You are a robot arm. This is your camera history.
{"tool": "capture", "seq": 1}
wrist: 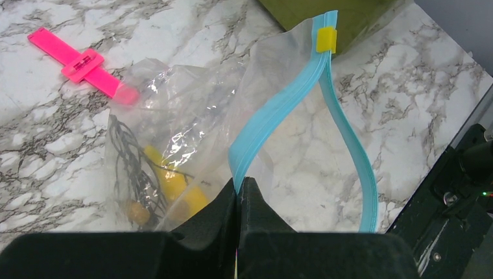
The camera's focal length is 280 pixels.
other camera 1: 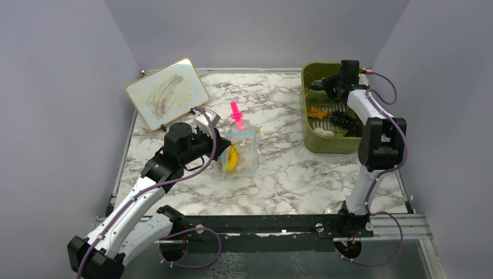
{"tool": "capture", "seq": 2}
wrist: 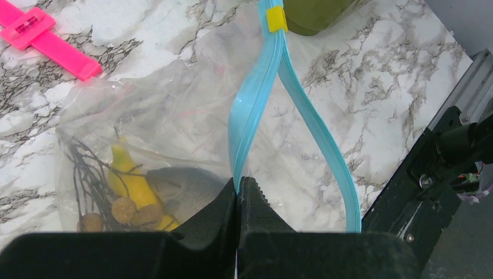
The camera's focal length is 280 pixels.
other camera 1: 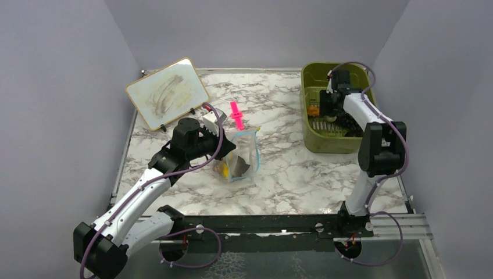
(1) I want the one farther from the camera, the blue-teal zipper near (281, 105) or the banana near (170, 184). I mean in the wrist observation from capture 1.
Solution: The banana.
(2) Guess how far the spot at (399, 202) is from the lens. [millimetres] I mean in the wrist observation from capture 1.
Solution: 418 millimeters.
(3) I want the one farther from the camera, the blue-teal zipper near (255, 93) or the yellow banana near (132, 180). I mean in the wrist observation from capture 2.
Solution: The yellow banana.
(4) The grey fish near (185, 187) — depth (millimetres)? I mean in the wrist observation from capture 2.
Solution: 314 millimeters.
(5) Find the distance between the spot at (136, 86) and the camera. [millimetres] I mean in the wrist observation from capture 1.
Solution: 366 millimeters.
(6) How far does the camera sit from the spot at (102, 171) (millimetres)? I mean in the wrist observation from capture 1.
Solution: 336 millimeters.
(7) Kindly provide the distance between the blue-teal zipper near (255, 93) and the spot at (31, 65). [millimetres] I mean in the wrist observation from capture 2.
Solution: 302 millimeters.
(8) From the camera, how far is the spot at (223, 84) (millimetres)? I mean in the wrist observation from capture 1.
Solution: 406 millimeters.
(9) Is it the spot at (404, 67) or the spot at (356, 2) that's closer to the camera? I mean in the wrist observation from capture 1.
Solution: The spot at (356, 2).
